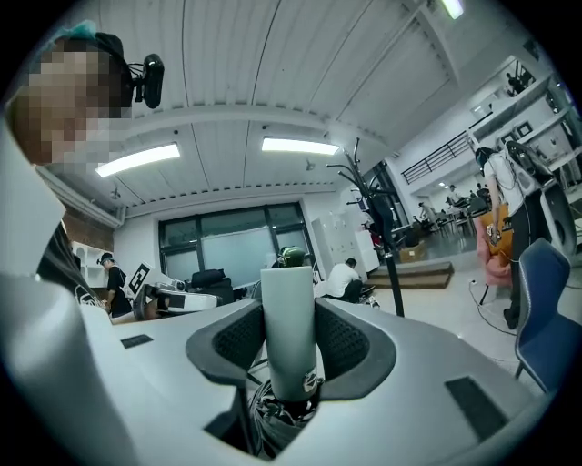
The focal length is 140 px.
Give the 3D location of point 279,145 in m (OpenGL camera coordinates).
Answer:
(-0.147, 1.131, -1.590)

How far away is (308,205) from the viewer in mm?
3616

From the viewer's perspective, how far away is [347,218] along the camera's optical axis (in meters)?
3.244

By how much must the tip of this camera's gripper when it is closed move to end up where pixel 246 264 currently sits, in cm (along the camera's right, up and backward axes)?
(-101.1, -66.9, -293.7)

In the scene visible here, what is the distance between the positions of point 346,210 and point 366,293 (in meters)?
2.471

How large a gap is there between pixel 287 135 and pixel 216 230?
2.514 metres

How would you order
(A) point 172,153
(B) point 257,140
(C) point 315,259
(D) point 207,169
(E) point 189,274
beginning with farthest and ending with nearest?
(C) point 315,259
(E) point 189,274
(D) point 207,169
(B) point 257,140
(A) point 172,153

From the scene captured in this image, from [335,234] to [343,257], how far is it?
551mm

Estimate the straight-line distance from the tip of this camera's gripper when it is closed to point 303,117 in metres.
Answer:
2.068

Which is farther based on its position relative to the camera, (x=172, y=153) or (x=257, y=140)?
(x=257, y=140)

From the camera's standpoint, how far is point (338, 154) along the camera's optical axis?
2575 mm

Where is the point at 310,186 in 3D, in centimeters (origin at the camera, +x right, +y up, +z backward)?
(53.9, 130.0, -366.9)

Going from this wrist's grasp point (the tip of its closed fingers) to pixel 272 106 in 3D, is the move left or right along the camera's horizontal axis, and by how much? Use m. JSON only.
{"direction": "left", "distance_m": 0.223}

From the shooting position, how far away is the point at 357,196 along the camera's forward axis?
4313mm

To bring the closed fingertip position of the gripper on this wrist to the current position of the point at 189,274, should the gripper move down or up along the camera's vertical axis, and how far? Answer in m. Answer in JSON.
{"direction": "down", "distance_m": 0.842}

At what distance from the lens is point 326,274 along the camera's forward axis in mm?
3220

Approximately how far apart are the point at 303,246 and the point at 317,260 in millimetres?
552

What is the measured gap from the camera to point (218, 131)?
4.723 feet

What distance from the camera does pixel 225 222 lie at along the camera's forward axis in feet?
10.254

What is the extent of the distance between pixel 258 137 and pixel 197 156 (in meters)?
0.966

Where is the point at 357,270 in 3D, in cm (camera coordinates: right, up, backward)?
(157.0, -88.7, -298.9)

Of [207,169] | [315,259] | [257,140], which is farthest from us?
[315,259]

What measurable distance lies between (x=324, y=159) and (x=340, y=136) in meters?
0.690

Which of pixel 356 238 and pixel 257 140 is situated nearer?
pixel 257 140

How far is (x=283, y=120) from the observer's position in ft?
4.636

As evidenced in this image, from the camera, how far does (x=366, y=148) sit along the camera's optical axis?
2.351 metres

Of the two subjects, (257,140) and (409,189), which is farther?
(409,189)
